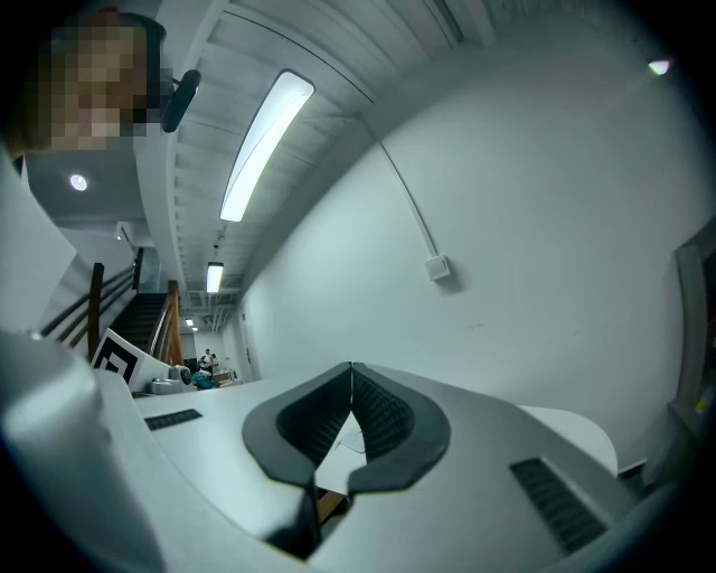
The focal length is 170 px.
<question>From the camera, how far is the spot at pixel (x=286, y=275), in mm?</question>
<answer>1591</answer>
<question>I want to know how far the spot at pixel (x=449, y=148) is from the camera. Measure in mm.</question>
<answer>597</answer>
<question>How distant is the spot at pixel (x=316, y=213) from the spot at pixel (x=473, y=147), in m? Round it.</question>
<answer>1.11</answer>
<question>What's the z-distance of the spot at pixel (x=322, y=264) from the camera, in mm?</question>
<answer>1199</answer>
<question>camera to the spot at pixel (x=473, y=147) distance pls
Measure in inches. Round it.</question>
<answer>21</answer>
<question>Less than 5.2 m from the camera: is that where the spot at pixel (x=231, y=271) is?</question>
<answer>Yes</answer>
